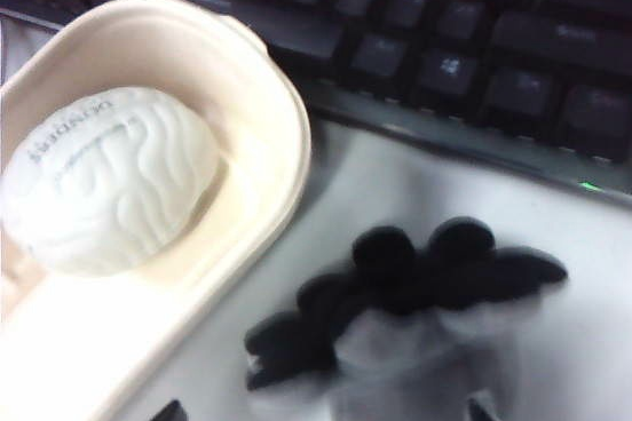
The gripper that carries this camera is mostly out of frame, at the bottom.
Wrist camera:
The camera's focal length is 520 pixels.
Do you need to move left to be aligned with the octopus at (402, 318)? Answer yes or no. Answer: No
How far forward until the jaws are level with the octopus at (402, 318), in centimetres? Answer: The octopus at (402, 318): 1.7 cm.
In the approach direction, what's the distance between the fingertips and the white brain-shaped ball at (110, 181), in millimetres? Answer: 79 mm more.
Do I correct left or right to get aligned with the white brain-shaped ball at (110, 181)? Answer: Looks like left.
